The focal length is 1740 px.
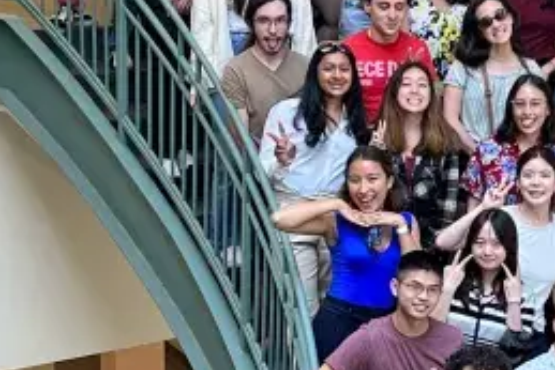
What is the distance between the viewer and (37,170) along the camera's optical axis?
32.6 ft

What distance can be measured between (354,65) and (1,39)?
238cm

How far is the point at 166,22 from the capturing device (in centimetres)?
883

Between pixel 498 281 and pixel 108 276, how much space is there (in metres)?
3.98

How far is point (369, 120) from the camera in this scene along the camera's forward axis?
791 cm

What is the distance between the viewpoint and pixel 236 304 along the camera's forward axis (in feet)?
26.1

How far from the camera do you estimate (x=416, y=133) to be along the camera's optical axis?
7507 millimetres

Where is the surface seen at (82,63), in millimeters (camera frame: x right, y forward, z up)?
(-968, 8832, 606)

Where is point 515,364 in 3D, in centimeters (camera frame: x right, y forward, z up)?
(97, 709, -74)

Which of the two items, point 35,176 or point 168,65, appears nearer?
point 168,65

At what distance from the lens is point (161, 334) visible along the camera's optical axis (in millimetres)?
10729

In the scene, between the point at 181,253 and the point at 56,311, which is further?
the point at 56,311

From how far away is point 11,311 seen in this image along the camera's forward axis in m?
10.1

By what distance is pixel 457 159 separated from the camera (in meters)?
7.72

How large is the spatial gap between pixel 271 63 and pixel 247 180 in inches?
31.2

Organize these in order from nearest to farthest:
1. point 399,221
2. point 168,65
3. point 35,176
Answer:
point 399,221
point 168,65
point 35,176

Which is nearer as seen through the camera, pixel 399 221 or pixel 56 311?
pixel 399 221

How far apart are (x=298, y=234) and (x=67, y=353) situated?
11.4 feet

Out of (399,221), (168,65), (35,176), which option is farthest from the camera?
(35,176)

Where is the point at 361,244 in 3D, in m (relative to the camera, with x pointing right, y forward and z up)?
(0.34, 7.00, -0.24)

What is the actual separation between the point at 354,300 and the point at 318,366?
0.31 meters

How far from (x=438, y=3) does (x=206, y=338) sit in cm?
202

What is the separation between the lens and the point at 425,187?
300 inches
